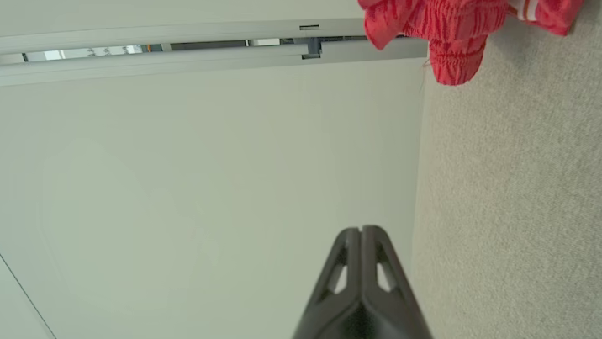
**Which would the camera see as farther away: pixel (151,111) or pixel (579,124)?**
Pixel (151,111).

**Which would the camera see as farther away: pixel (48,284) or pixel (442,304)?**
Pixel (48,284).

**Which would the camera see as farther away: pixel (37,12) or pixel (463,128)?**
Pixel (37,12).

